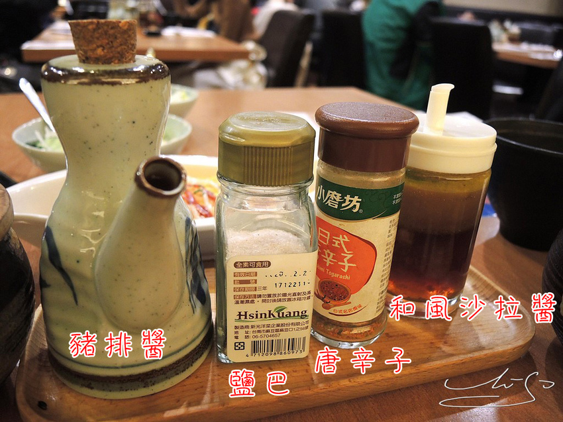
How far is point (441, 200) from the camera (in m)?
0.21
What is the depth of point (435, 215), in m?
0.21
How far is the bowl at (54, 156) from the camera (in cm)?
40.1
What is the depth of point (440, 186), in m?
0.21
